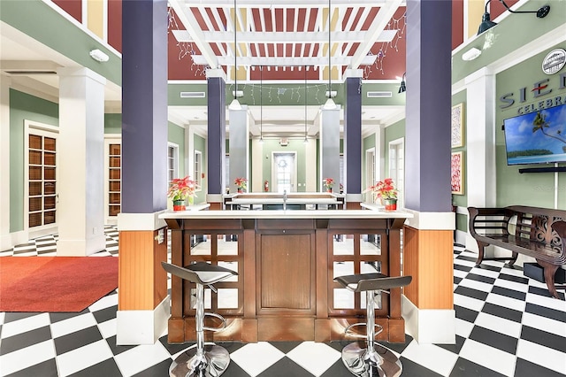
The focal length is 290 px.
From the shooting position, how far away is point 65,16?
15.1 ft

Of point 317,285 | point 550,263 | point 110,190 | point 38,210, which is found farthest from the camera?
point 110,190

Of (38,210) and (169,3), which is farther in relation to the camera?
(38,210)

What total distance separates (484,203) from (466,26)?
3.32 meters

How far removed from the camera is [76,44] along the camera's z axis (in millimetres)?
4906

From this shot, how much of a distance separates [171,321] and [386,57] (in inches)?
289

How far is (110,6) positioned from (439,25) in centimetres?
621

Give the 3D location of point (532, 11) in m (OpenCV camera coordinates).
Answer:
(3.35, -2.37, 3.89)

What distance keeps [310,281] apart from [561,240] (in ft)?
9.86

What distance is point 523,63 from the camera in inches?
171

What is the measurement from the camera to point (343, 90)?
23.5 feet

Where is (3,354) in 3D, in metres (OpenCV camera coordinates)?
(-2.24, 1.33, 2.33)

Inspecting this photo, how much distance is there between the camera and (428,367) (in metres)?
2.14

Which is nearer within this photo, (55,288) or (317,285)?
(317,285)

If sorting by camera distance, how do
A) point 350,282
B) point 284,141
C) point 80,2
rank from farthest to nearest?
point 284,141, point 80,2, point 350,282

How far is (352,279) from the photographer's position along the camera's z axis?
7.13 feet

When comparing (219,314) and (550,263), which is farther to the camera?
(550,263)

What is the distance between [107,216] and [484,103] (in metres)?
9.37

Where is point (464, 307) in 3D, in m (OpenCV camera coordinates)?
(1.96, 1.28, 3.13)

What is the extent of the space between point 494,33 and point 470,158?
6.66 feet

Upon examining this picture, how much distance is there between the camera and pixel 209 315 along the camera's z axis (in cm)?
252

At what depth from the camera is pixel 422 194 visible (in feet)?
8.25

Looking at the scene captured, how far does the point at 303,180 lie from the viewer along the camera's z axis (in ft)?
43.7
